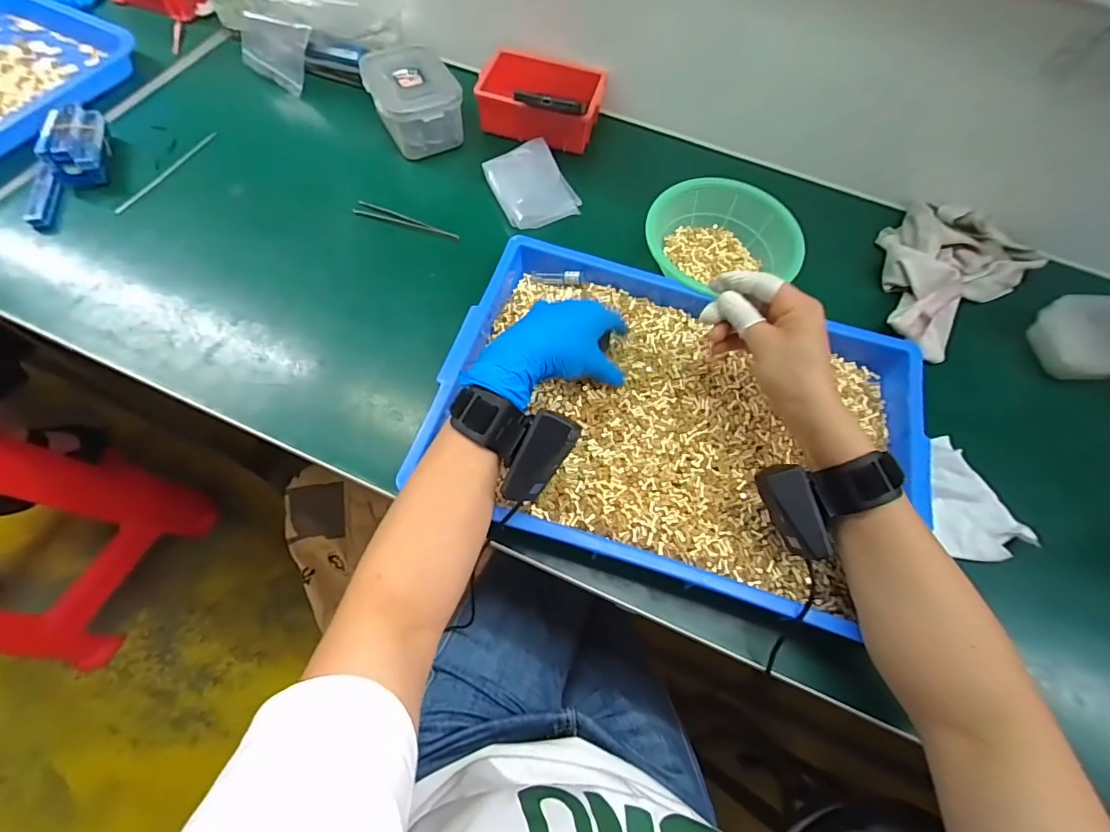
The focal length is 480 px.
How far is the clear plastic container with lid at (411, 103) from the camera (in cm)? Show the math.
Edges: (391, 47), (445, 152)
True size parallel to the image plane ~ 14.7 cm
Size in the image = sqrt((445 - 391)**2 + (152 - 47)**2) = 118 px
Depth = focal length * true size / size in the image = 480 * 14.7 / 118 = 59.8 cm
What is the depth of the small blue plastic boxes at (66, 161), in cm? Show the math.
Edges: (67, 104), (48, 230)
True size parallel to the image plane ~ 14.3 cm
Size in the image = sqrt((67 - 48)**2 + (230 - 104)**2) = 127 px
Depth = focal length * true size / size in the image = 480 * 14.3 / 127 = 54.0 cm
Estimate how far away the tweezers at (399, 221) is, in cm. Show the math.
Edges: (352, 209), (459, 237)
True size parallel to the image plane ~ 12.8 cm
Size in the image = sqrt((459 - 352)**2 + (237 - 209)**2) = 111 px
Depth = focal length * true size / size in the image = 480 * 12.8 / 111 = 55.4 cm
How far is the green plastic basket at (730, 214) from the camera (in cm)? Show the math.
Edges: (645, 235), (803, 235)
True size parallel to the image plane ~ 17.6 cm
Size in the image = 803 - 645 = 158 px
Depth = focal length * true size / size in the image = 480 * 17.6 / 158 = 53.5 cm
